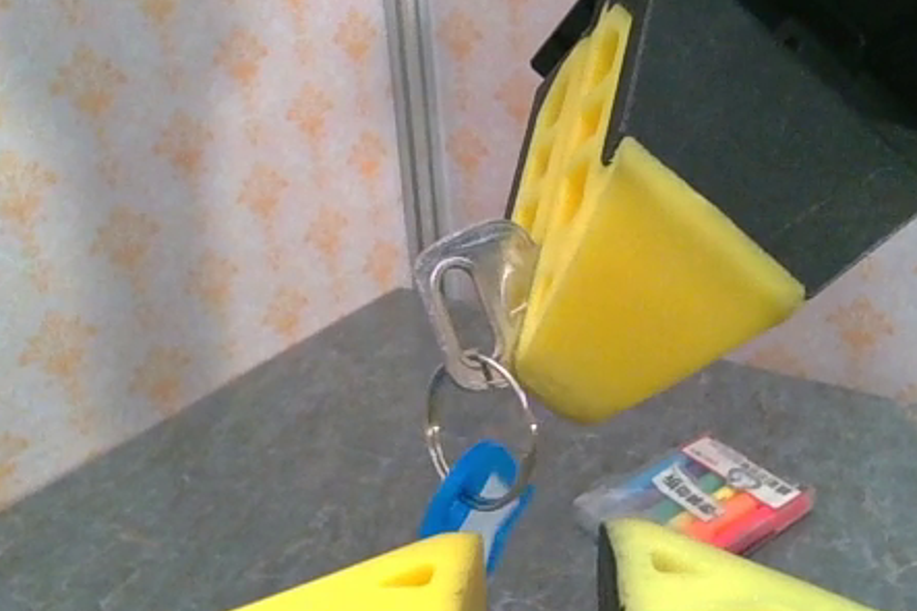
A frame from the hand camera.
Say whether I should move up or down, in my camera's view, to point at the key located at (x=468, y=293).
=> up
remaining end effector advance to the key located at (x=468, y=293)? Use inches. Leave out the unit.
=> 1.5
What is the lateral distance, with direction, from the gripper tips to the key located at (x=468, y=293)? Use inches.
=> left by 0.5
